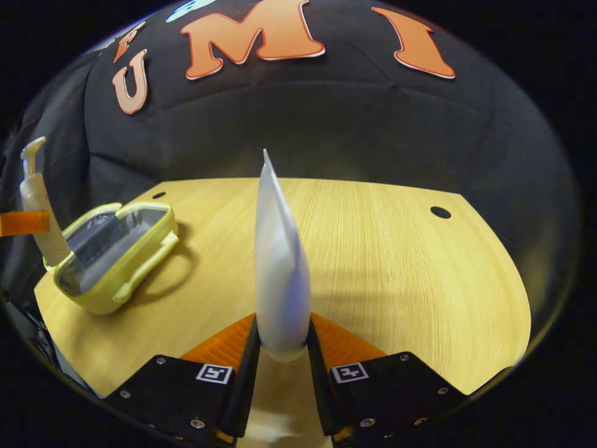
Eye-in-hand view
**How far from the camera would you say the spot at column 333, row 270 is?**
284 mm

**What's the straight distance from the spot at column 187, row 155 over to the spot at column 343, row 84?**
542 mm

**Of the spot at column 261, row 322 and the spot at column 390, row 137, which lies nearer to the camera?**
the spot at column 261, row 322

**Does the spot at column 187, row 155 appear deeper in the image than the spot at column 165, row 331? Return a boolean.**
true

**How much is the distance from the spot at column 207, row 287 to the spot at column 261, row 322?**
190 mm

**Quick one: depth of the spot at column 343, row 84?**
337 mm

